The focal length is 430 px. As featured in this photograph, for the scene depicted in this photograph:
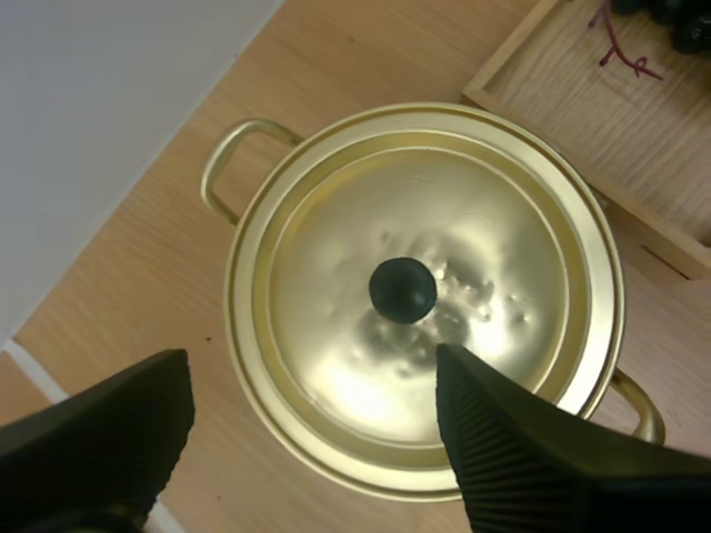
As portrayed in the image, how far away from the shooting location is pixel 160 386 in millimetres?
103

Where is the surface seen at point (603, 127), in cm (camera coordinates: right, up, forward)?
(13.5, 7.8, 24.1)

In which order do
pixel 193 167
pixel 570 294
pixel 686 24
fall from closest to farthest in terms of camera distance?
1. pixel 570 294
2. pixel 686 24
3. pixel 193 167

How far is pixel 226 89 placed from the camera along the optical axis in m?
0.30

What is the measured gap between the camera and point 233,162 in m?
0.29

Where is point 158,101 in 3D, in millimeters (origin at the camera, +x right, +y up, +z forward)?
(-131, 104, 273)

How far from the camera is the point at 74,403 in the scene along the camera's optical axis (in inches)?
3.18

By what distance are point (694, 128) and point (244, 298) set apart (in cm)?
25.3

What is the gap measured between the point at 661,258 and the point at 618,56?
11.7 centimetres

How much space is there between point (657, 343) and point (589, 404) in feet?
0.32

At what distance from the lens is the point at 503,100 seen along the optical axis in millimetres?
253

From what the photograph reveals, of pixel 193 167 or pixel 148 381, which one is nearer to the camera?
pixel 148 381

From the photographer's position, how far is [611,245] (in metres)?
0.17

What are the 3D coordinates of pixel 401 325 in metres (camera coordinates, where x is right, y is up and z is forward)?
(0.016, -0.026, 0.184)

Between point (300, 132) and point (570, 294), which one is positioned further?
point (300, 132)

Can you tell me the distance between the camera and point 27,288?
0.29m

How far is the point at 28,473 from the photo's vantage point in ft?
0.21

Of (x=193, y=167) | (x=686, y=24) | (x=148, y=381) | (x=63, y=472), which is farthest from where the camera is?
(x=193, y=167)

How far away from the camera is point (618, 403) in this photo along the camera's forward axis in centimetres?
23.2

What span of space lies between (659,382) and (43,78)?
1.157 ft

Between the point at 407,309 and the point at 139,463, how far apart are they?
9.8 centimetres

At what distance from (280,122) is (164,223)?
0.10m

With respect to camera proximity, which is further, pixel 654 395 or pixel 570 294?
pixel 654 395
